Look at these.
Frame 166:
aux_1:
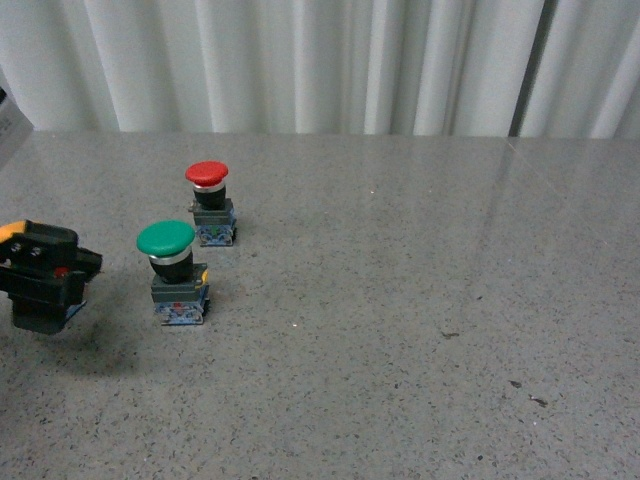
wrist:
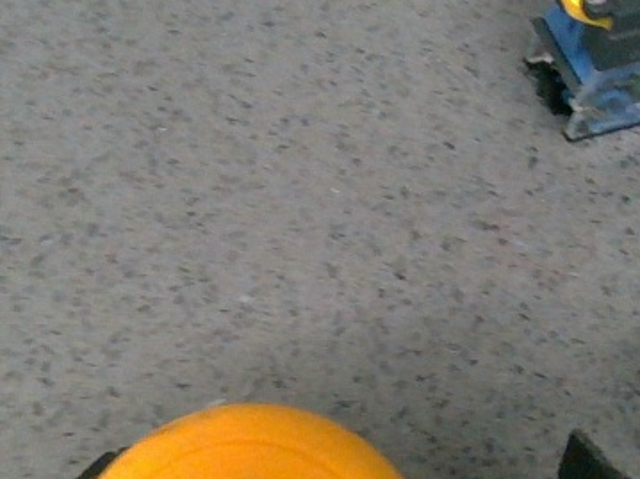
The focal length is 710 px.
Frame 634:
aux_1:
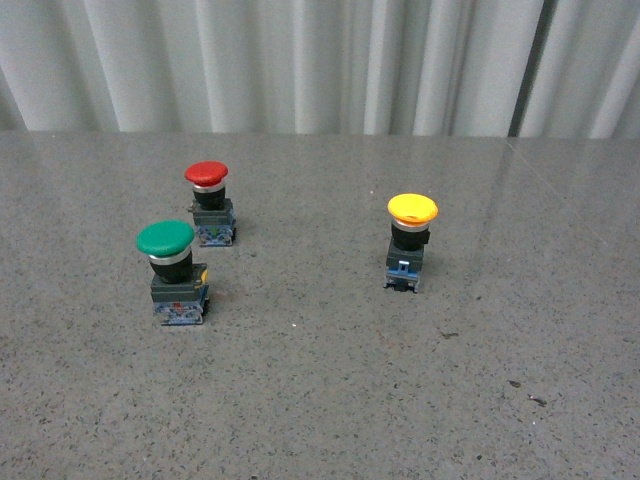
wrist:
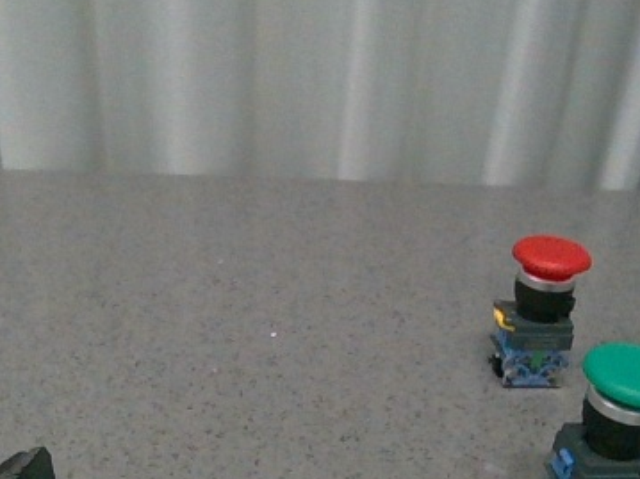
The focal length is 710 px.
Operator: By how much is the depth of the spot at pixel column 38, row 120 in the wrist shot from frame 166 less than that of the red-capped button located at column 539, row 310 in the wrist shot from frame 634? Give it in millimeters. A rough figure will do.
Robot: 174 mm.
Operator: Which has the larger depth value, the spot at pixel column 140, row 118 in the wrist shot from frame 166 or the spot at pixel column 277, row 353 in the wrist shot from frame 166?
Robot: The spot at pixel column 140, row 118 in the wrist shot from frame 166.
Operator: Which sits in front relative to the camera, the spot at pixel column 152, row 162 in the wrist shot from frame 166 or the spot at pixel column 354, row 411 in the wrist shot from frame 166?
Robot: The spot at pixel column 354, row 411 in the wrist shot from frame 166.
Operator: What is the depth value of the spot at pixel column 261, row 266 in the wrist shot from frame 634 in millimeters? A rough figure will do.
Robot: 508 mm.
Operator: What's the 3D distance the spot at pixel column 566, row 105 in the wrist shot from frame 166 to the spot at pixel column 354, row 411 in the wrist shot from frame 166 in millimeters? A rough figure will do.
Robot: 99 mm.
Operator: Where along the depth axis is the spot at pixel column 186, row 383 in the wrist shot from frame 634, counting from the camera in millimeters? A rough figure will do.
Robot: 369 mm.
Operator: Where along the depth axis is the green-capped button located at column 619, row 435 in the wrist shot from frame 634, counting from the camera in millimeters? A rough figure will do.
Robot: 269 mm.
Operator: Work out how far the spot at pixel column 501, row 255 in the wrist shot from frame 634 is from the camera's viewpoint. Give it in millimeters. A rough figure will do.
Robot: 548 mm.
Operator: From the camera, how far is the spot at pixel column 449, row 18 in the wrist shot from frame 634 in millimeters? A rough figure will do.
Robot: 649 mm.
